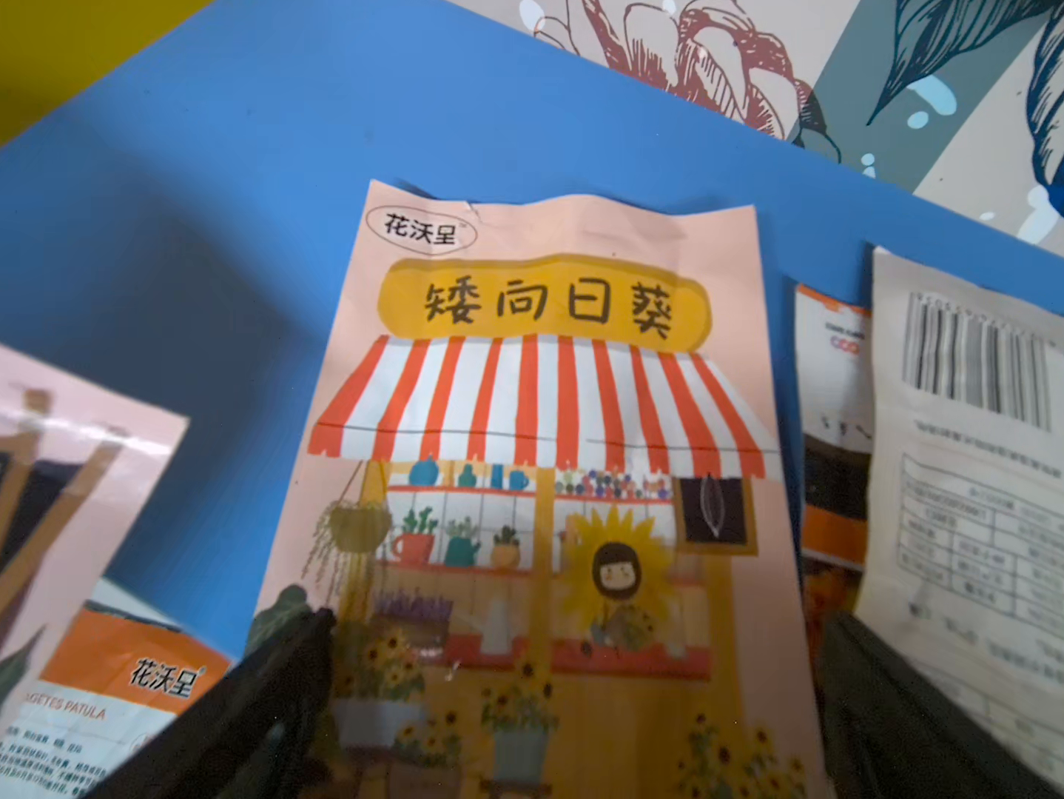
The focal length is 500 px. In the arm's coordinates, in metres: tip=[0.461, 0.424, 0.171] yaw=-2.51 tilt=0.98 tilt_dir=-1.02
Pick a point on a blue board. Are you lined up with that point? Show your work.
Blue board: at (200, 141)
Where the gripper would land if it went straight down: (569, 635)
Offset right in the image: about -0.114 m
Offset up in the image: about 0.125 m
Image right, in the arm's axes = (cos(yaw), sin(yaw)) = (cos(-2.51), sin(-2.51)) = (-0.807, -0.590)
Image up, in the arm's axes = (-sin(yaw), cos(yaw)) = (0.590, -0.807)
Move = offset right * image right + offset up * image up = -0.114 * (-0.807, -0.590) + 0.125 * (0.590, -0.807) = (0.166, -0.034) m
Goal = tip + move = (0.461, 0.424) + (0.166, -0.034) = (0.627, 0.390) m
Length of the move = sqrt(0.166^2 + (-0.034)^2) = 0.169 m
Lined up (within 0.02 m)? 0.169 >= 0.02, so no
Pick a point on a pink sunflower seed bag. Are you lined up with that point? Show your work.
Pink sunflower seed bag: at (547, 434)
Where the gripper would land if it went straight down: (569, 635)
Offset right in the image: about -0.006 m
Offset up in the image: about 0.038 m
Image right, in the arm's axes = (cos(yaw), sin(yaw)) = (cos(-2.51), sin(-2.51)) = (-0.807, -0.590)
Image up, in the arm's axes = (-sin(yaw), cos(yaw)) = (0.590, -0.807)
Move = offset right * image right + offset up * image up = -0.006 * (-0.807, -0.590) + 0.038 * (0.590, -0.807) = (0.027, -0.027) m
Goal = tip + move = (0.461, 0.424) + (0.027, -0.027) = (0.488, 0.397) m
Length of the move = sqrt(0.027^2 + (-0.027)^2) = 0.038 m
Lined up (within 0.02 m)? 0.038 >= 0.02, so no
